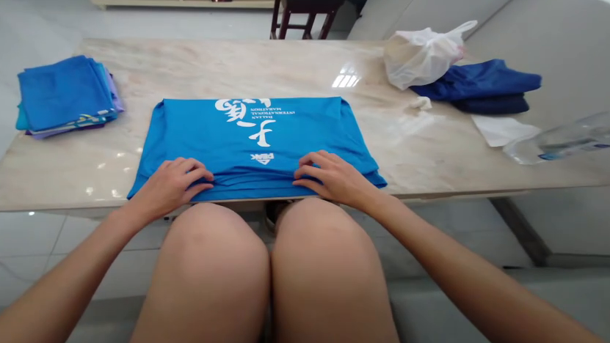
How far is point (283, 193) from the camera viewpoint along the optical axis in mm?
464

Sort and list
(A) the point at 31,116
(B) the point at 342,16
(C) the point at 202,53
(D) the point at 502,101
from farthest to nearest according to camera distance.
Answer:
(B) the point at 342,16 → (D) the point at 502,101 → (C) the point at 202,53 → (A) the point at 31,116

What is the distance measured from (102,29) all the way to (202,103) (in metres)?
1.986

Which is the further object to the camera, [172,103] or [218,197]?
[172,103]

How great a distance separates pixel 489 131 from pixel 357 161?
15.06 inches

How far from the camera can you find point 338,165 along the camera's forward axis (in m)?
0.426

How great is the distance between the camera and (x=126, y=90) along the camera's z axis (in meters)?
0.486

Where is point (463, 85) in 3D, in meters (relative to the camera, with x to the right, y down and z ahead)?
(0.404, -0.304, 0.656)

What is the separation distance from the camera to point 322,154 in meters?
0.431

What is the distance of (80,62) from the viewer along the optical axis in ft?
1.268

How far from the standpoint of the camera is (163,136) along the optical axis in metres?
0.445

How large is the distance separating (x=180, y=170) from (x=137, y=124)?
0.822 feet

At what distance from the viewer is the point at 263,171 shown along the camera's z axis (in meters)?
0.458

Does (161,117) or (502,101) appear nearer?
(161,117)

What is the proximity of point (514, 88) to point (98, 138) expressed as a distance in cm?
104.5

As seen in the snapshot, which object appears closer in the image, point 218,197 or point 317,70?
point 218,197

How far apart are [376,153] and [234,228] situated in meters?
0.450

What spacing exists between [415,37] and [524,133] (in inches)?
15.01

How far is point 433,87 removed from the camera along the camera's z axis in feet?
2.208

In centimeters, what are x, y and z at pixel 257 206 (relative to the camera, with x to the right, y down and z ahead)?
(-14.7, 14.2, 71.6)

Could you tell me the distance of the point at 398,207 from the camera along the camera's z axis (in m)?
0.410

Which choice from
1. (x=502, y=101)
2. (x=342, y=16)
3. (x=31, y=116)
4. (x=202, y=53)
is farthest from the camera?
(x=342, y=16)

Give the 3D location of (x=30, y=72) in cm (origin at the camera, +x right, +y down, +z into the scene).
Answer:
(-60.9, -28.5, 35.2)
